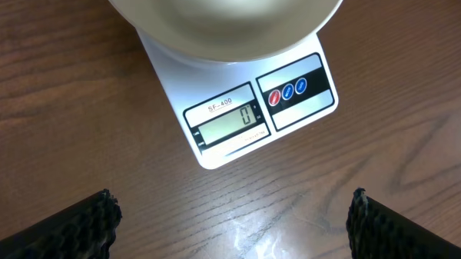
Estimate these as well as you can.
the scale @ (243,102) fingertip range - 14.6 centimetres
